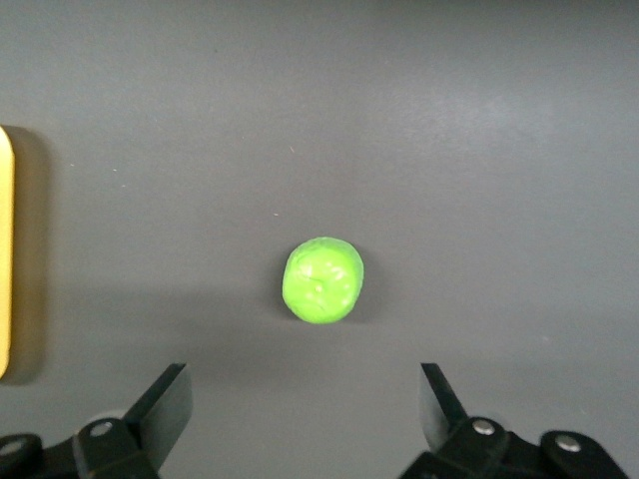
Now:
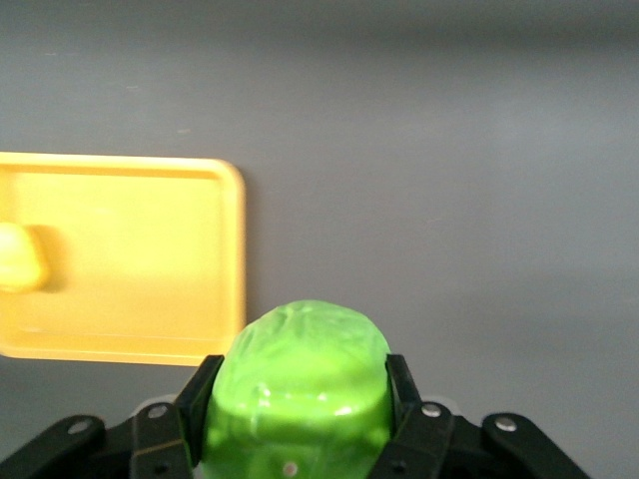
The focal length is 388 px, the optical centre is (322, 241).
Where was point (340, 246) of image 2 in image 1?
[157, 241]
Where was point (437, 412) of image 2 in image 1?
on the gripper
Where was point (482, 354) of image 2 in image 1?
[342, 398]
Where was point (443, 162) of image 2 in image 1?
[291, 137]
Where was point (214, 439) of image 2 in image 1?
moved
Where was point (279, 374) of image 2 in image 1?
out of view
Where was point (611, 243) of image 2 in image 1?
[514, 260]
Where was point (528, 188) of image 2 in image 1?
[403, 178]
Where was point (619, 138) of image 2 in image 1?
[523, 119]
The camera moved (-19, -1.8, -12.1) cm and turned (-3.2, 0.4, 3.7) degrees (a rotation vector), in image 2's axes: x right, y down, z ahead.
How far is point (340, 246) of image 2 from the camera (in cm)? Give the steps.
In image 1: (157, 241)
Lens distortion: small
Corrected for the turn = (157, 241) rotated by (3.2, -0.4, -3.7) degrees = (153, 230)
Disparity in x = 153 − 340 = -187 px
Pixels from centre = 153 − 322 = -169 px
Depth = (focal length × move right − pixels from centre × move ahead) ÷ disparity = (388 × (-19) − (-169) × (-12.1)) ÷ (-187) = (-7372 − 2044.9) ÷ (-187) = -9416.9 ÷ (-187) = 50.4 cm
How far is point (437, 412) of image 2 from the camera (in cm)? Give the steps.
In image 1: it moves with the camera, so can't triangulate
Depth ≈ 11.0 cm
